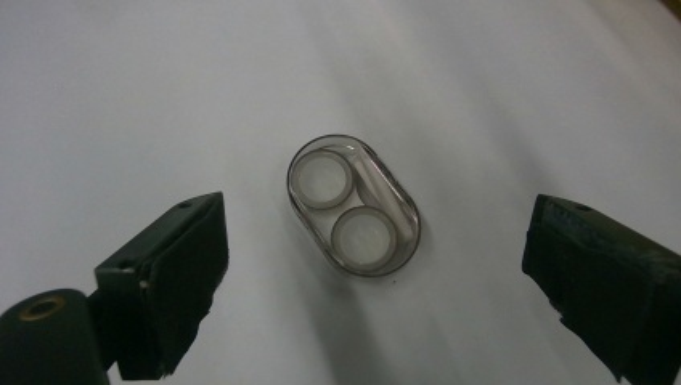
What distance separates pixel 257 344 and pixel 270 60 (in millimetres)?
138

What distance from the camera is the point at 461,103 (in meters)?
0.174

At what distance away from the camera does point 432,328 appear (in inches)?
5.65

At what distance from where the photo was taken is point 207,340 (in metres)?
0.143

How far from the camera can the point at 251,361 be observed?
141 mm

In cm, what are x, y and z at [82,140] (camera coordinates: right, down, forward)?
(-12.7, -2.6, 17.1)

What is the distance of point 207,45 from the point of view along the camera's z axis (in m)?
0.186

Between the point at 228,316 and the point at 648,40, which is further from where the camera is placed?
the point at 648,40

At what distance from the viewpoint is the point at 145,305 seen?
6.0 centimetres

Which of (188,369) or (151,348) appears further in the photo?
(188,369)

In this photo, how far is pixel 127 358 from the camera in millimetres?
63

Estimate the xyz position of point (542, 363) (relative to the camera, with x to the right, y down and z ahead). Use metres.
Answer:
(0.081, 0.069, 0.139)

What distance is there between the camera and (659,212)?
0.156 meters

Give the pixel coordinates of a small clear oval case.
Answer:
(354, 206)

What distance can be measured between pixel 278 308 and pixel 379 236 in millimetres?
53

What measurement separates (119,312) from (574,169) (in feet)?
0.601

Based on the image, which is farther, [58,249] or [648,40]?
[648,40]

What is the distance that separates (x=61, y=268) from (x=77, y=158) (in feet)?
0.174
